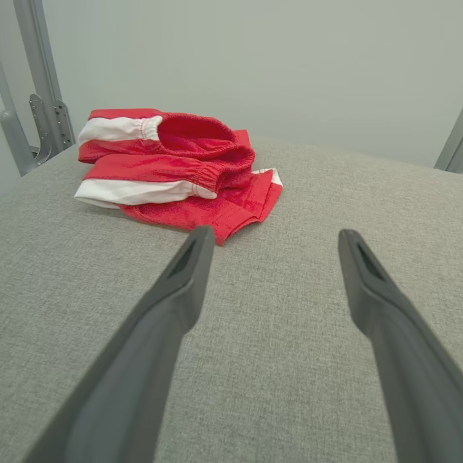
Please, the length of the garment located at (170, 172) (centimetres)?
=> 19.9 cm
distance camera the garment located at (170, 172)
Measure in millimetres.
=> 247 mm
